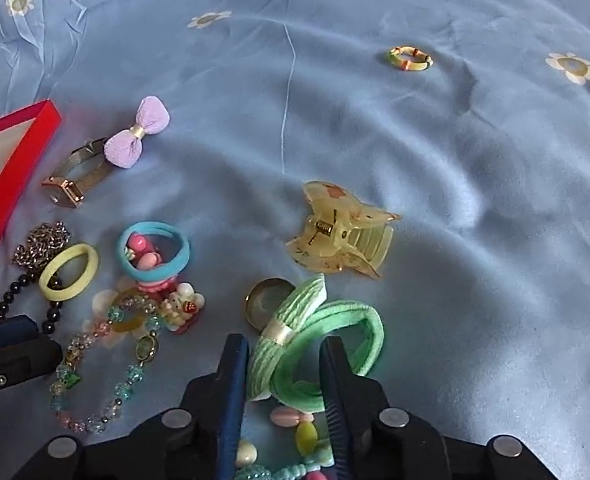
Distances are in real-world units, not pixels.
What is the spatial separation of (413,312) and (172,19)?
0.397m

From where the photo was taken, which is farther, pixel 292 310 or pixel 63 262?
pixel 63 262

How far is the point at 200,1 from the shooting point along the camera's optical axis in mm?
361

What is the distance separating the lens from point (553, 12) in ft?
0.862

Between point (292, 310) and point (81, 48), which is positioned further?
point (81, 48)

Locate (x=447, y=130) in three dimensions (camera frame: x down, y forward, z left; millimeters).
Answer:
(-57, 181, -79)

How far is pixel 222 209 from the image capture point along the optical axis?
0.607 feet

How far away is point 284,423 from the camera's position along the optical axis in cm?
11.6

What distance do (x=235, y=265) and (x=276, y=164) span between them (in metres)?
0.060

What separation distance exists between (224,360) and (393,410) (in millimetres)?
50

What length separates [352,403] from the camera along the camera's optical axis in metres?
0.084

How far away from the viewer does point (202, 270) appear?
0.167m

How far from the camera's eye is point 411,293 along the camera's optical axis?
13.3cm

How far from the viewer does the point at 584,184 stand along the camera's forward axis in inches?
5.77

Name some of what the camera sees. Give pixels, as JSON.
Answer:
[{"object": "green hair tie", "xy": [371, 331]}, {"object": "metal ring", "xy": [263, 303]}, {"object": "small ring", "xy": [408, 59]}]

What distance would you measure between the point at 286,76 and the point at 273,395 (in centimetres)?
20.2

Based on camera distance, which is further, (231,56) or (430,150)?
(231,56)

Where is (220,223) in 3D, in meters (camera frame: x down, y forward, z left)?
(-0.008, 0.181, 0.036)
